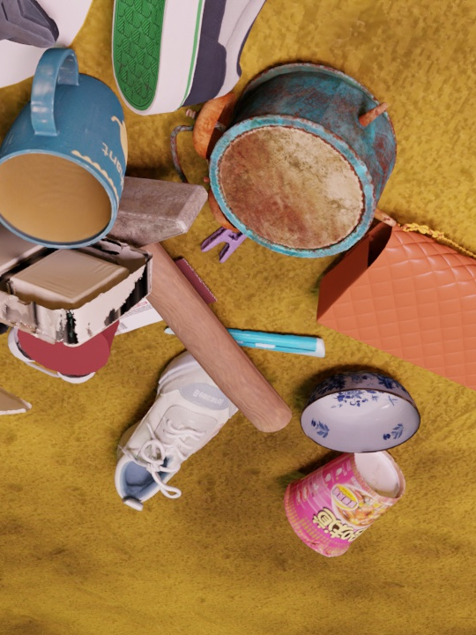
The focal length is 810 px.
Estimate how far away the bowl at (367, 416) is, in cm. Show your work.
Edge pixels: (300, 416), (420, 416)
Physical span parallel to the image plane ≈ 11.7 cm
Span in pixels = 420 − 300 = 120 px
Depth = focal length × physical span ÷ span in pixels = 810 × 11.7 ÷ 120 = 79.0 cm
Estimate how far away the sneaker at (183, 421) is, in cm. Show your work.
Edge pixels: (209, 377), (123, 503)
Physical span parallel to the image plane ≈ 15.7 cm
Span in pixels = √((209 − 123)² + (503 − 377)²) = 153 px
Depth = focal length × physical span ÷ span in pixels = 810 × 15.7 ÷ 153 = 83.1 cm
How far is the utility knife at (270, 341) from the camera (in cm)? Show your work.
Edge pixels: (228, 333), (325, 347)
Physical span parallel to the image plane ≈ 9.1 cm
Span in pixels = √((325 − 228)² + (347 − 333)²) = 98 px
Depth = focal length × physical span ÷ span in pixels = 810 × 9.1 ÷ 98 = 75.2 cm
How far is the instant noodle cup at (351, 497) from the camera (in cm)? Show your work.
Edge pixels: (298, 537), (386, 451)
Physical span parallel to the image plane ≈ 13.5 cm
Span in pixels = √((386 − 298)² + (537 − 451)²) = 123 px
Depth = focal length × physical span ÷ span in pixels = 810 × 13.5 ÷ 123 = 88.9 cm
